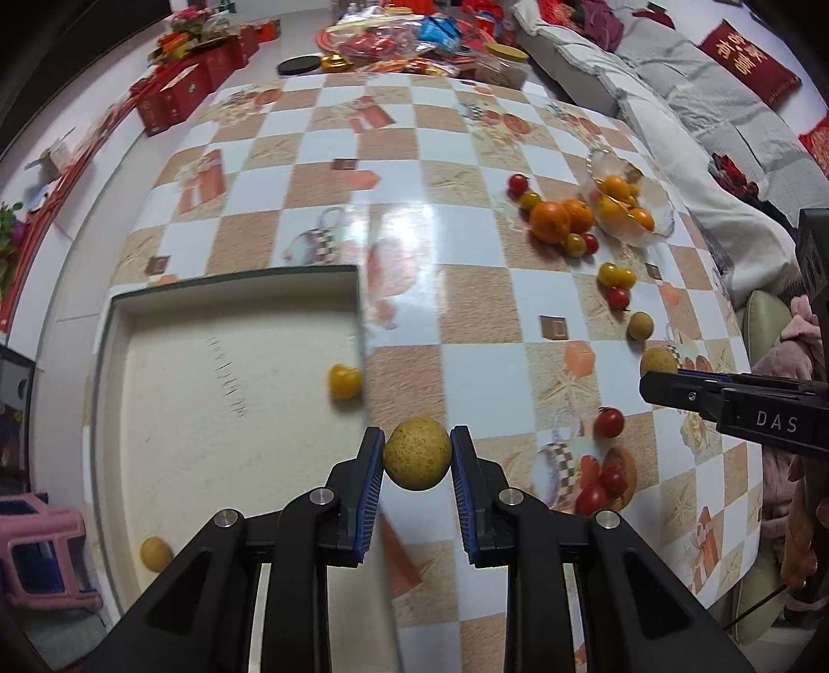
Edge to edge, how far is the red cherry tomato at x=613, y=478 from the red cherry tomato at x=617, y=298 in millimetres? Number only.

136

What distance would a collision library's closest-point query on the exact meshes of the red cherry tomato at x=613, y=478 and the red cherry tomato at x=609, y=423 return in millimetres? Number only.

23

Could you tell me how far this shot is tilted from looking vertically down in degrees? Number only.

23

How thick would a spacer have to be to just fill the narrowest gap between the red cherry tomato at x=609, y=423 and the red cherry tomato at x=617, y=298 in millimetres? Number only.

95

